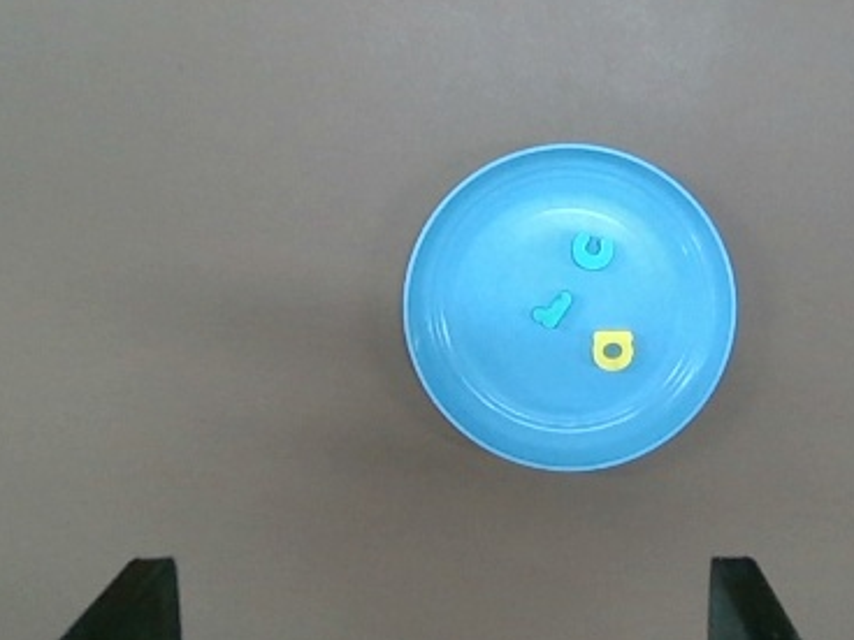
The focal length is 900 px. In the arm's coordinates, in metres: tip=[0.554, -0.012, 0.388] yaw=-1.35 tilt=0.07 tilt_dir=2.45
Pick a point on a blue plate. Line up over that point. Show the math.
Blue plate: at (474, 390)
Where the gripper would land: (522, 256)
Offset right in the image ≈ -0.030 m
Offset up in the image ≈ -0.082 m
Image right, in the arm's axes = (cos(yaw), sin(yaw)) = (cos(-1.35), sin(-1.35)) = (0.219, -0.976)
Image up, in the arm's axes = (-sin(yaw), cos(yaw)) = (0.976, 0.219)
Move = offset right · image right + offset up · image up = -0.030 · (0.219, -0.976) + (-0.082) · (0.976, 0.219) = (-0.087, 0.011) m
Goal = tip + move = (0.554, -0.012) + (-0.087, 0.011) = (0.467, -0.001) m
Length of the move = √((-0.087)² + 0.011²) = 0.088 m
Already lined up (within 0.02 m)? 0.088 ≥ 0.02, so no
